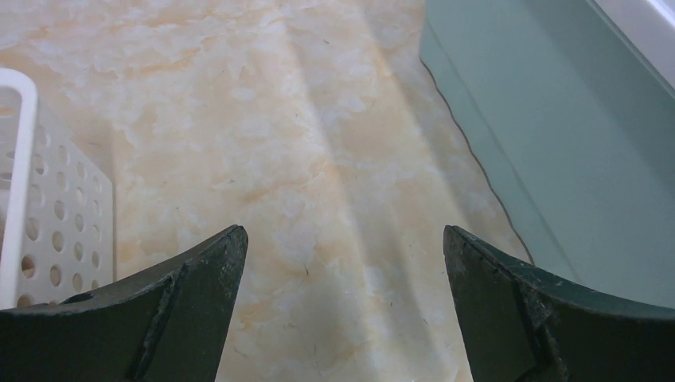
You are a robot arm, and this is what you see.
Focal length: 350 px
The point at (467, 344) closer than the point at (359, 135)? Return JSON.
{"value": true}
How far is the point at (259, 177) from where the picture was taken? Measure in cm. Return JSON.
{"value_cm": 22.7}
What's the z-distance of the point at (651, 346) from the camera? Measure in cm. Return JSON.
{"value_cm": 5.0}
